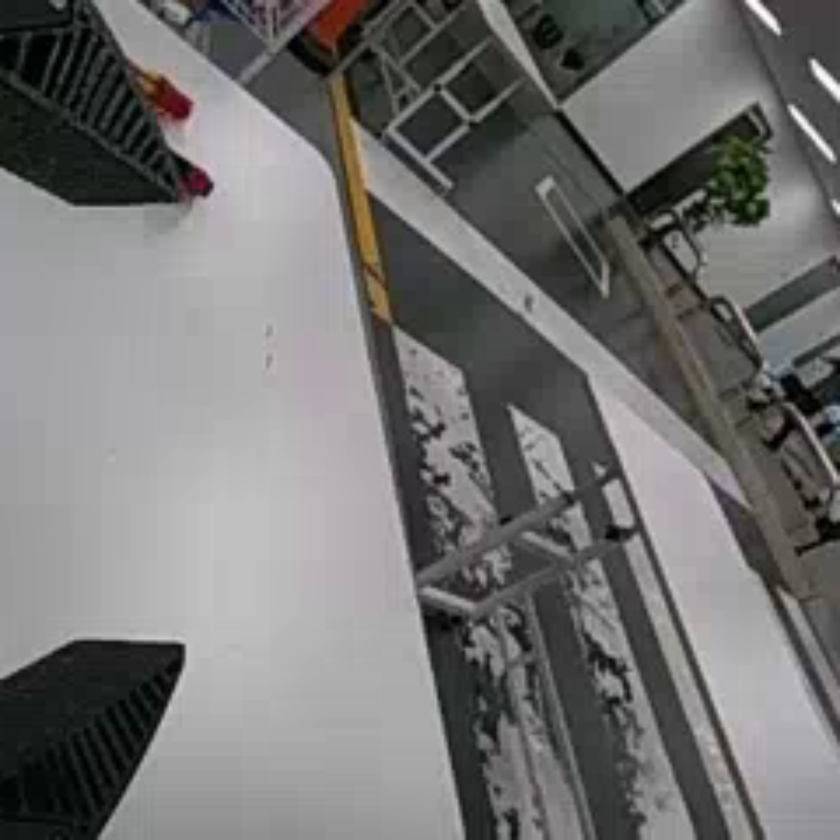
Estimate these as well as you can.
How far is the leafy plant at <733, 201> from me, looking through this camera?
765.8 cm
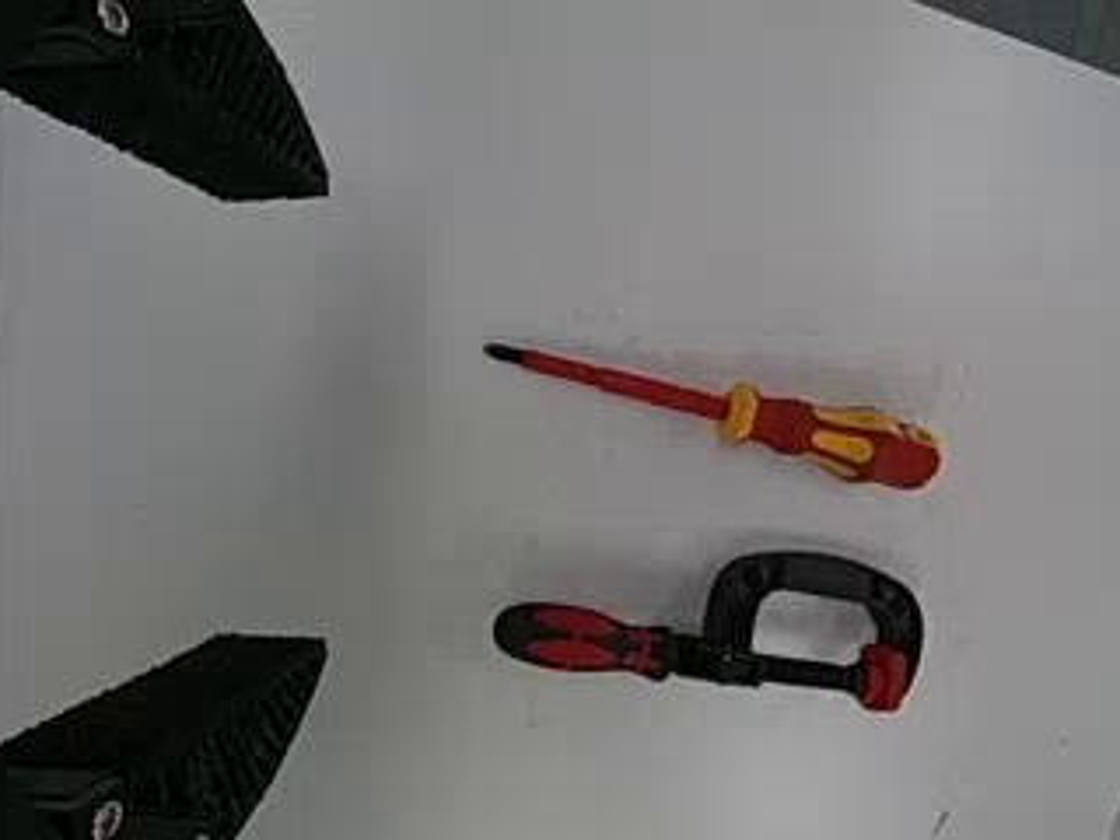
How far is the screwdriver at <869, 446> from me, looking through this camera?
31.4 cm
